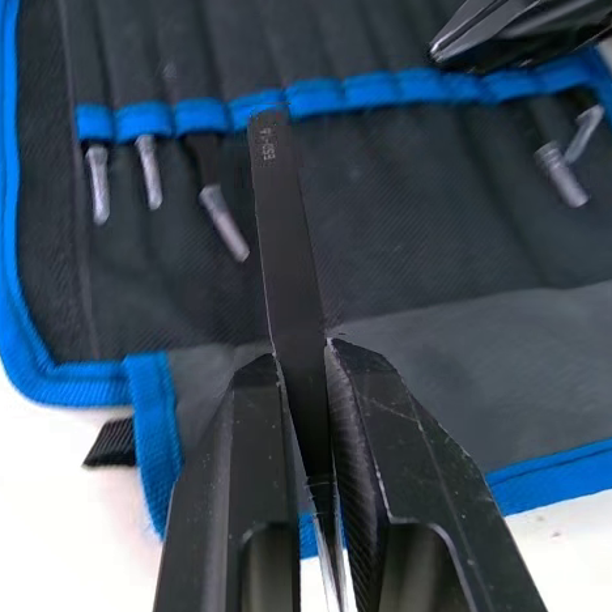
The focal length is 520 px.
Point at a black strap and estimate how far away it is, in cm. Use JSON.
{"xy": [109, 446], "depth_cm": 12.2}
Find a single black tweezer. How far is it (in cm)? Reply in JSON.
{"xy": [281, 236], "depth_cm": 11.1}
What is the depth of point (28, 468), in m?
0.121
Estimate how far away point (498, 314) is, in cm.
14.4
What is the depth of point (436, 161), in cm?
16.5
